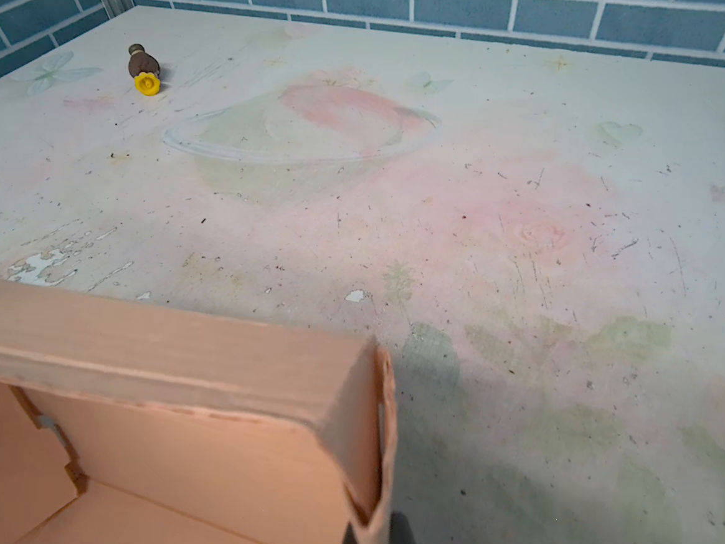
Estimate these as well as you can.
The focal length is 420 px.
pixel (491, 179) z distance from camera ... 35.2 cm.
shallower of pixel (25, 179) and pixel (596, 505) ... Pixel (596, 505).
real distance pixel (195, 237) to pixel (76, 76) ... 37.4 cm.
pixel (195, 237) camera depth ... 33.3 cm.
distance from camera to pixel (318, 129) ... 42.4 cm.
